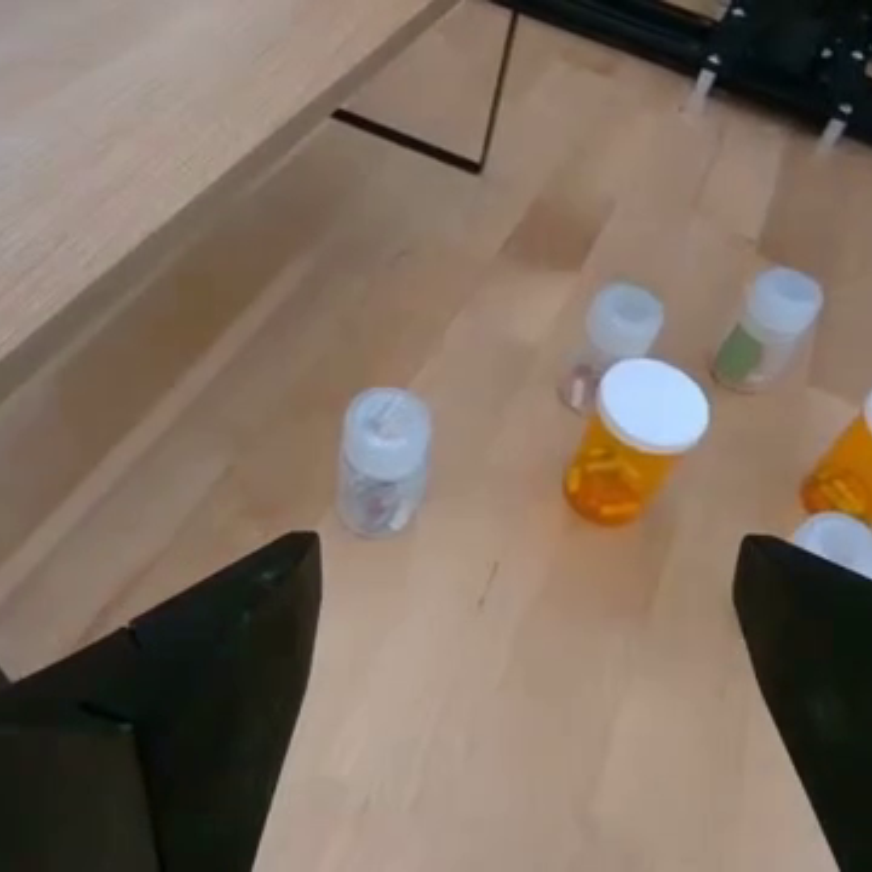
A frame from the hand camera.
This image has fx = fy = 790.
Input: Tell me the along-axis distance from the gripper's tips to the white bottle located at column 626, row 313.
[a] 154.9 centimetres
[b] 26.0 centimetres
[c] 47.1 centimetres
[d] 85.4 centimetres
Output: b
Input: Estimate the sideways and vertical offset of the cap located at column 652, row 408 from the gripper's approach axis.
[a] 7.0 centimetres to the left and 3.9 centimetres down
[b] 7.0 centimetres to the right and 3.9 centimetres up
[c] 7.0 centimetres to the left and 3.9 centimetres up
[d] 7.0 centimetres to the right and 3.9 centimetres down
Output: d
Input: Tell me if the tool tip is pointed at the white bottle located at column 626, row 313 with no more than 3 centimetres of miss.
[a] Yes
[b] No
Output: b
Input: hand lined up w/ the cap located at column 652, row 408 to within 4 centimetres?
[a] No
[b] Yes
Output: a
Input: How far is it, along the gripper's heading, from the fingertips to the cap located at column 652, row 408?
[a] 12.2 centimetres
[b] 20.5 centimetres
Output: b
